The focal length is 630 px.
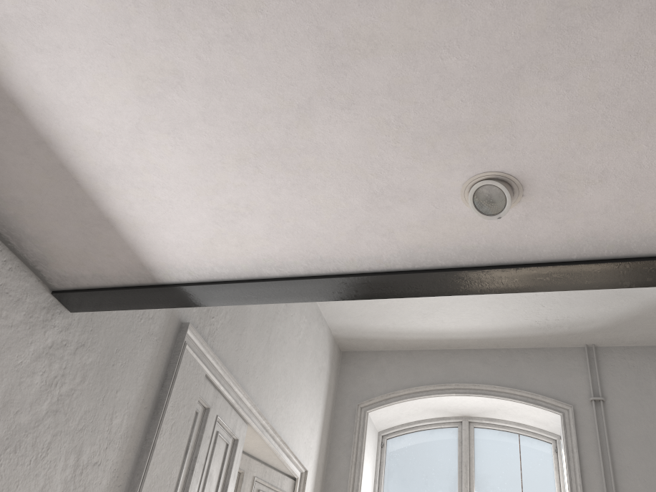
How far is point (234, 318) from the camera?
173 inches

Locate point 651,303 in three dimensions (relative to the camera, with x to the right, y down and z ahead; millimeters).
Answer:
(2759, 491, 5472)

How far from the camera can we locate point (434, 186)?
1.90 meters

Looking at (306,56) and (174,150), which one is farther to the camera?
(174,150)

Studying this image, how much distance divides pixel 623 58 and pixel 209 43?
3.29 ft

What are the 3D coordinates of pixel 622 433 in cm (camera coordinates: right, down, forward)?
(254, 162, 555)

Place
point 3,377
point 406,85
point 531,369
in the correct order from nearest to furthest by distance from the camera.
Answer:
1. point 406,85
2. point 3,377
3. point 531,369

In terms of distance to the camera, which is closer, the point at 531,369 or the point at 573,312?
the point at 573,312

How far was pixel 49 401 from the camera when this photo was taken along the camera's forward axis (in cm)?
265

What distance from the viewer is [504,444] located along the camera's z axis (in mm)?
6262

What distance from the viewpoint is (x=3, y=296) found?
244 cm

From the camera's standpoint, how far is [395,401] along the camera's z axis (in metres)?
6.29

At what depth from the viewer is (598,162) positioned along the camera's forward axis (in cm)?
175

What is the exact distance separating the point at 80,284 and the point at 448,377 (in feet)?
14.6

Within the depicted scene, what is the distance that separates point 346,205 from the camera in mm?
2020

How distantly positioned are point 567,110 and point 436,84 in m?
0.34

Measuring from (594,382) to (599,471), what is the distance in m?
0.82

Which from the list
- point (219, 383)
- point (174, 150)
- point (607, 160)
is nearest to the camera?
point (607, 160)

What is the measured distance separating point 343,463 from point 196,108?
4951mm

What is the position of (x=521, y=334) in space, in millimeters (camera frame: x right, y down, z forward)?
(1854, 845, 6114)

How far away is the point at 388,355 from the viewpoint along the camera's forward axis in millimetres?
6650

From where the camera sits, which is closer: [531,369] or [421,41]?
[421,41]

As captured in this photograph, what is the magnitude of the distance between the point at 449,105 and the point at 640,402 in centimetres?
501
